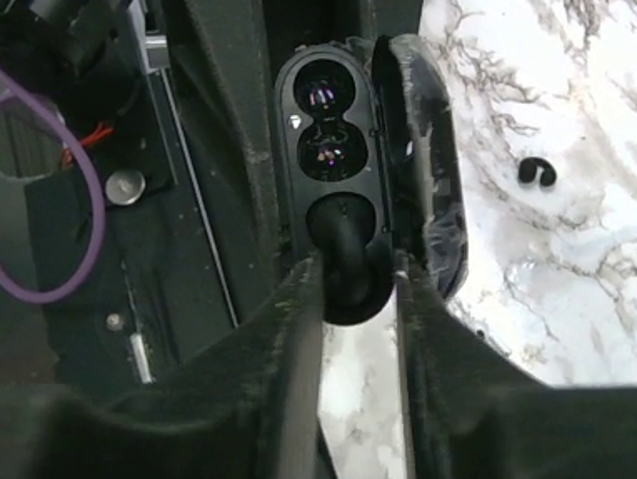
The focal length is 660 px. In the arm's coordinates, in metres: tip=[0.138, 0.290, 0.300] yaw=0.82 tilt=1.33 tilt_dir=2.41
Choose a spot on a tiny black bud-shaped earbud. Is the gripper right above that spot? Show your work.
Tiny black bud-shaped earbud: pixel (527, 167)
Spot straight below the gripper: (363, 284)
Offset right in the picture ≈ 0.084 m
Offset up in the picture ≈ 0.166 m
Picture right, in the arm's axes = (cos(yaw), sin(yaw)) = (cos(0.82), sin(0.82)) = (0.682, 0.731)
Picture up, in the arm's axes = (-sin(yaw), cos(yaw)) = (-0.731, 0.682)
Move = offset right * picture right + offset up * picture up = 0.084 * (0.682, 0.731) + 0.166 * (-0.731, 0.682) = (-0.064, 0.175) m
Target = tip + move = (0.138, 0.290) + (-0.064, 0.175) = (0.074, 0.465) m
Distance to move = sqrt((-0.064)^2 + 0.175^2) = 0.186 m
Lined up (within 0.02 m)? 0.186 >= 0.02, so no
